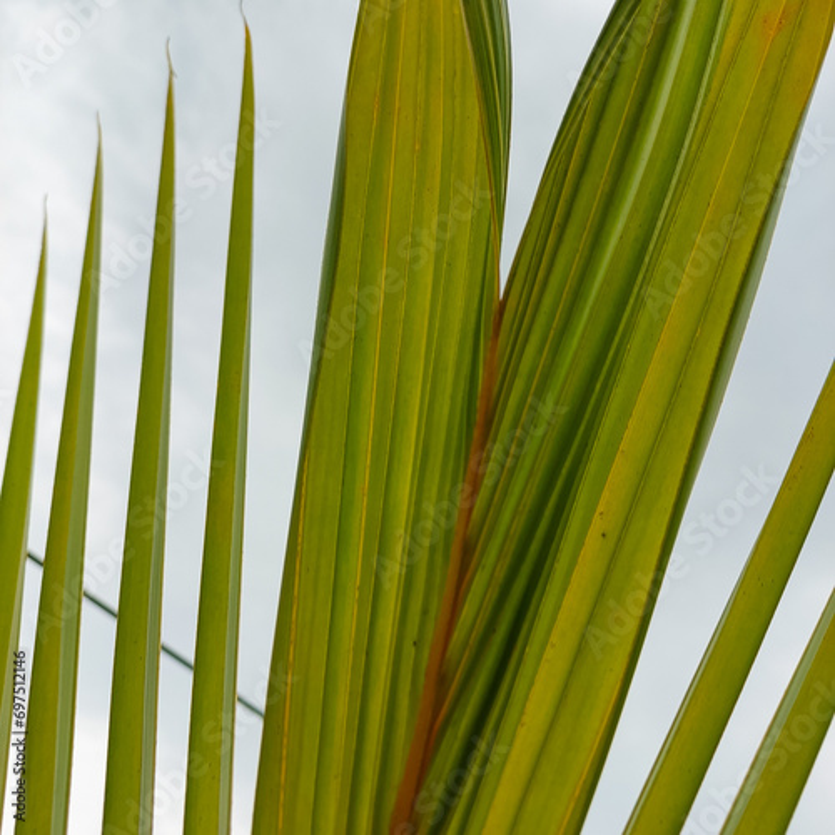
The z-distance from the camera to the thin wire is 2.39 m.
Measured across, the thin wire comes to 0.01 m.
